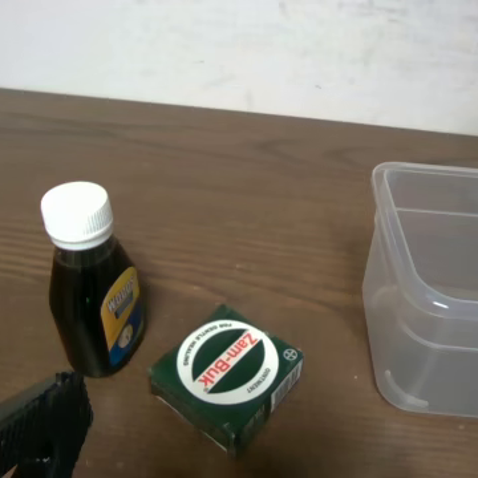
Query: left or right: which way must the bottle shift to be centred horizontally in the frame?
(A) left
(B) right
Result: B
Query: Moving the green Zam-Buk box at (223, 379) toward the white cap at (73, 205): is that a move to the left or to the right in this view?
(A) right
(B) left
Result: B
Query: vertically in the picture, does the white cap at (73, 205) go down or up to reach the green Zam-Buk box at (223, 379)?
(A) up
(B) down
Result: B
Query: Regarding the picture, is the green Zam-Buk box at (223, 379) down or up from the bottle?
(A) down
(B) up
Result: A
